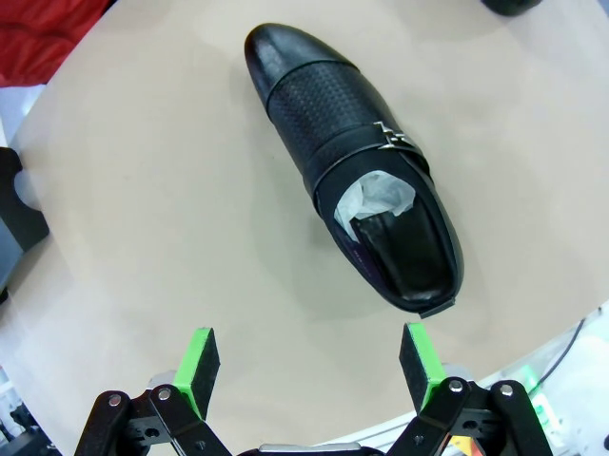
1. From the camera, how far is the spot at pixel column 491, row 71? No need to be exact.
0.25m.
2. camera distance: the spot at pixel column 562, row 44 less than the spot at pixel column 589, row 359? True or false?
True.
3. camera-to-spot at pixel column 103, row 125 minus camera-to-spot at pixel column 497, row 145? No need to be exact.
0.08m.
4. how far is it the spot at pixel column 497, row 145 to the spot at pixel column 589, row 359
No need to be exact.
0.35m.
